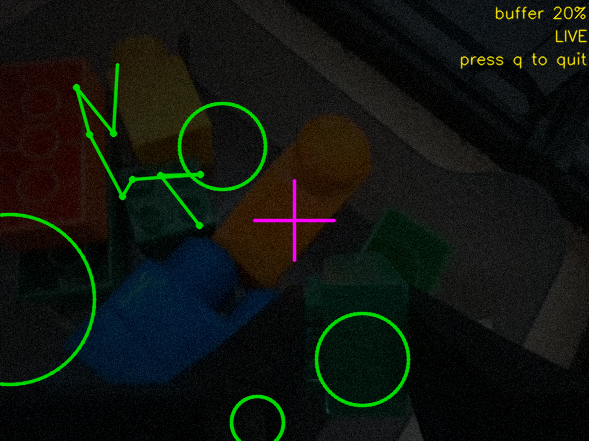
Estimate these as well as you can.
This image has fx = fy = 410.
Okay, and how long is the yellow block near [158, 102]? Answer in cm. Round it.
6 cm
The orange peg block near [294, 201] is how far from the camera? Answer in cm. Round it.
16 cm
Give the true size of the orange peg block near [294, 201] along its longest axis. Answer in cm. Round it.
7 cm
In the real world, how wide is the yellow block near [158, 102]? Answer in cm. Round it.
3 cm
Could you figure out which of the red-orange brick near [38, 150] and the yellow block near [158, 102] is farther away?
the yellow block
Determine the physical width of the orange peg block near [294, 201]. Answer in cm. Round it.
3 cm
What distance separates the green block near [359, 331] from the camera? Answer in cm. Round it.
9 cm
